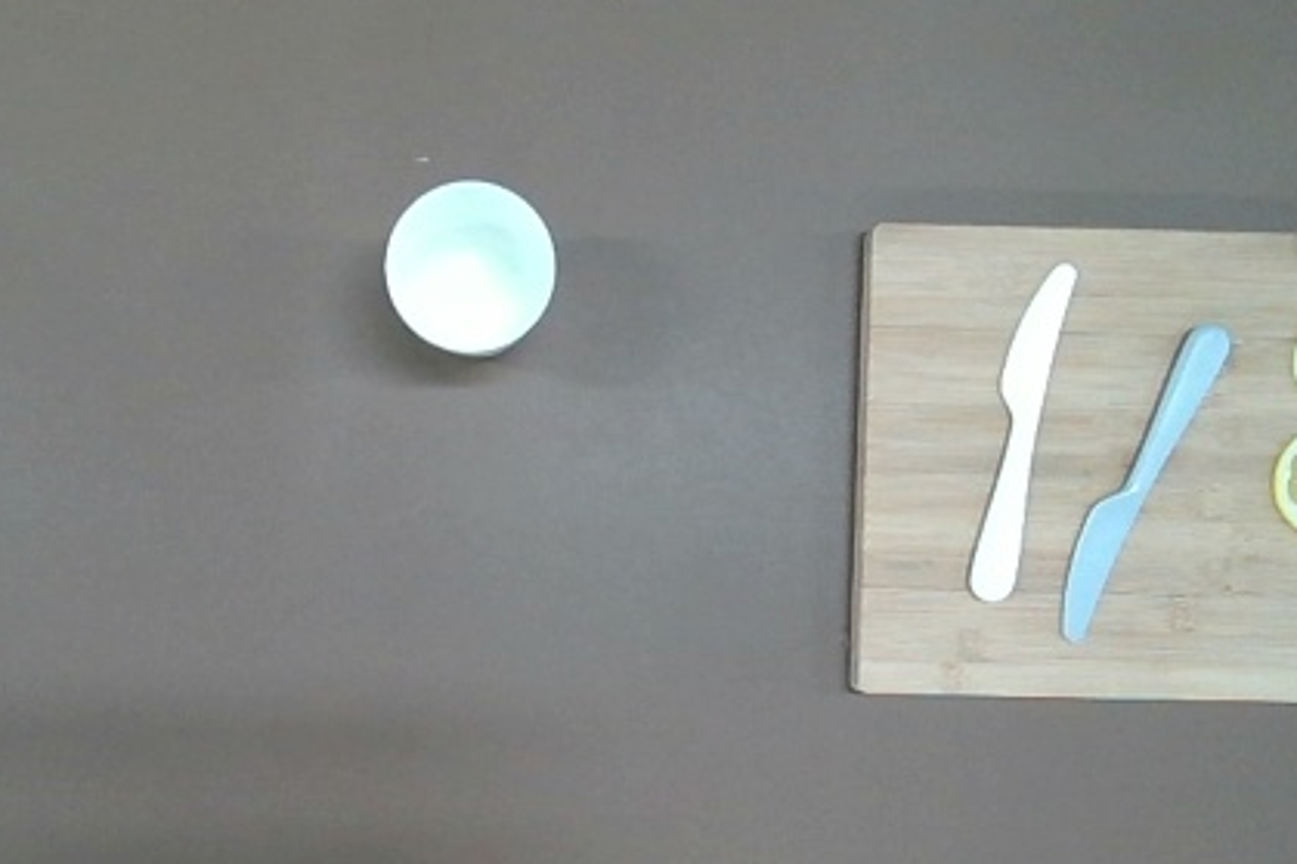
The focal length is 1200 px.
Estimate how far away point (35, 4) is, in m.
0.612
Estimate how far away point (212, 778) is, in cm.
63.3
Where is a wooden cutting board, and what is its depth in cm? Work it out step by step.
Pixel: (1224, 605)
Opposite edges: (1177, 697), (1189, 232)
Size in the image = √((1189 - 1177)² + (697 - 232)²) = 465 px
Physical size ≈ 23.7 cm
Distance = focal length × physical size / size in the image = 1200 × 23.7 / 465 = 61.2 cm
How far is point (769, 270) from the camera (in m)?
0.618
